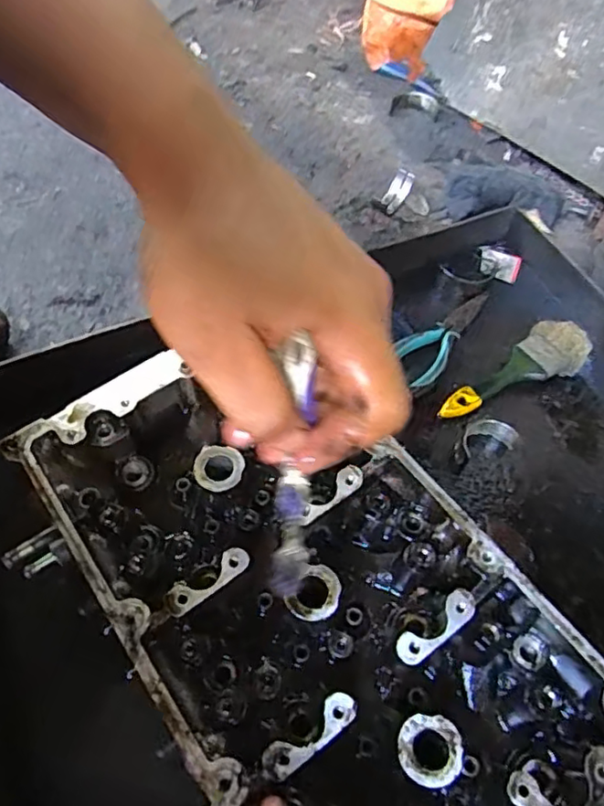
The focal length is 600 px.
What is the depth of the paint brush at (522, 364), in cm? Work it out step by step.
Edge pixels: (444, 402), (592, 348)
Actual span across the view ≈ 16.2 cm
Span in pixels = √((592 − 444)² + (402 − 348)²) = 158 px
Depth = focal length × actual span ÷ span in pixels = 600 × 16.2 ÷ 158 = 61.5 cm
